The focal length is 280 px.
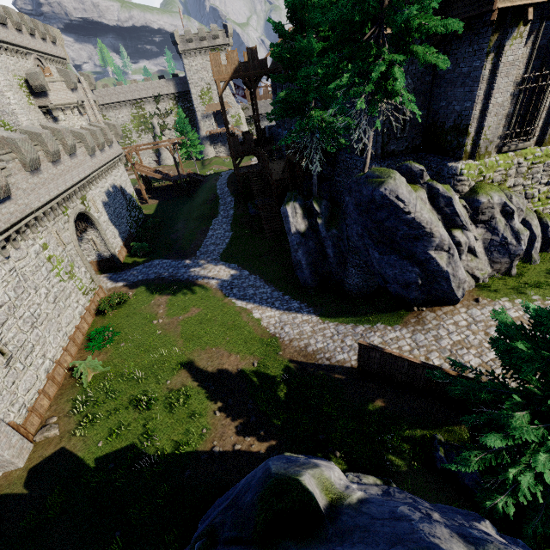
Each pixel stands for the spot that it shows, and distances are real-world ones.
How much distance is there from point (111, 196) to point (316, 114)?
24801mm

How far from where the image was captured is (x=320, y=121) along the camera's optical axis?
14.9 metres

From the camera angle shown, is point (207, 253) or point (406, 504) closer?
point (406, 504)

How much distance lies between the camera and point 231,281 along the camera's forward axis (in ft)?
74.0

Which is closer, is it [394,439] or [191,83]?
[394,439]

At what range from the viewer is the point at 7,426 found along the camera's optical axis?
39.4 ft

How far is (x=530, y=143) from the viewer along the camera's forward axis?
14.0 meters

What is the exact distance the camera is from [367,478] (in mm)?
8836

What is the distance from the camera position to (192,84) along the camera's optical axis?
2248 inches

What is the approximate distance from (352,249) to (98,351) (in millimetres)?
17852

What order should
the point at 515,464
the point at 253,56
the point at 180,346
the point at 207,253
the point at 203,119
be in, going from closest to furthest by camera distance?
the point at 515,464 < the point at 180,346 < the point at 207,253 < the point at 253,56 < the point at 203,119

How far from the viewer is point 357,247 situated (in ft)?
51.1

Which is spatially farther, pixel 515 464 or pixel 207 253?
pixel 207 253

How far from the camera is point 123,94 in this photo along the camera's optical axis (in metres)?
57.6

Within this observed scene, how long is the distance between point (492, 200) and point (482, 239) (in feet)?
6.10

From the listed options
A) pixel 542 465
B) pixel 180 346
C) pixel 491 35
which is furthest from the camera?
pixel 180 346

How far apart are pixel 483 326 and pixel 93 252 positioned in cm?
3051

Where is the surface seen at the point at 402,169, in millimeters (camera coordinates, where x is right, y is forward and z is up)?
(6062, 13062, 5000)

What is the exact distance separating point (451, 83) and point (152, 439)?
21.9m

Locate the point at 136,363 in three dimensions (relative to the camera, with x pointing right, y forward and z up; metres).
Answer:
(-8.40, 16.64, -5.33)

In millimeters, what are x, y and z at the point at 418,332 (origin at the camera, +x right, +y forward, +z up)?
(6993, 13359, -2776)

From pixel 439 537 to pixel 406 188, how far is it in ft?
36.5

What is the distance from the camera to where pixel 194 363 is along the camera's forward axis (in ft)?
52.7
